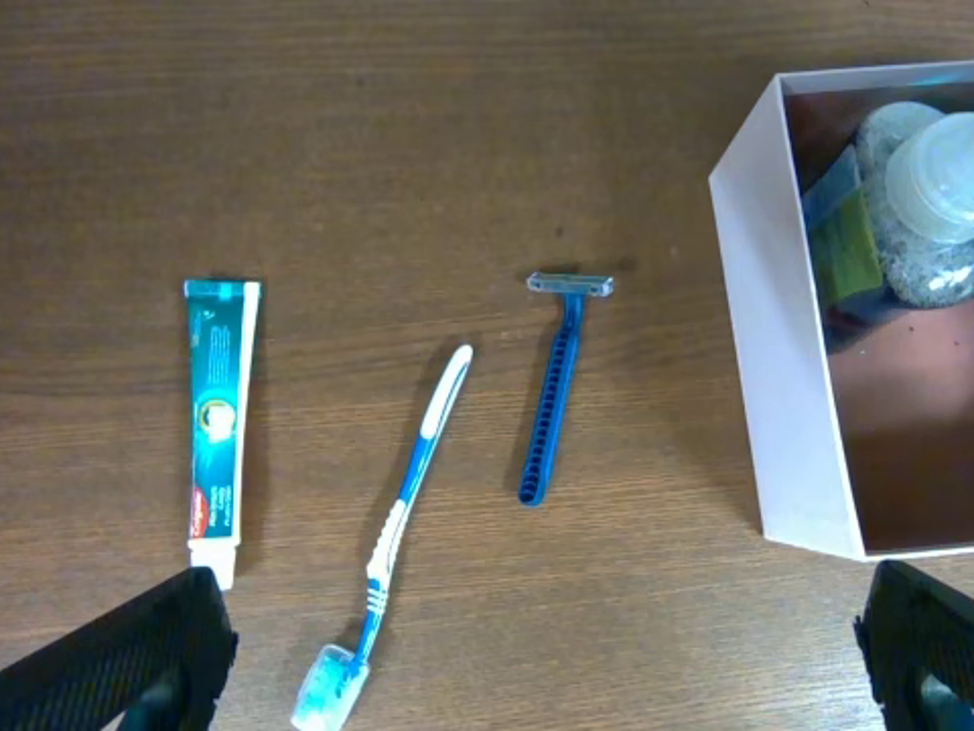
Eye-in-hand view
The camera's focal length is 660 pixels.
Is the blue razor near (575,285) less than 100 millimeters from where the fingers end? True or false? False
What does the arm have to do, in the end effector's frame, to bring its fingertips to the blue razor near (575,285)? Right by 12 millimeters; down by 36 millimeters; forward by 242 millimeters
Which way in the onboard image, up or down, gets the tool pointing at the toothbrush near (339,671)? Down
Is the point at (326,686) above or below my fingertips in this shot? Below
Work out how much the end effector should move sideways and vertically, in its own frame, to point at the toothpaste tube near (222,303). Left by 159 millimeters; down by 40 millimeters
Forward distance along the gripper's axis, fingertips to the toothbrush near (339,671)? 130 millimeters
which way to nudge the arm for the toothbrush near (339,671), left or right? Left
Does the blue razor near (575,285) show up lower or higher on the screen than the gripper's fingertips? Higher
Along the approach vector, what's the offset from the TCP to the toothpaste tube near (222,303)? 227 millimeters
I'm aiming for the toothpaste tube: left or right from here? Left
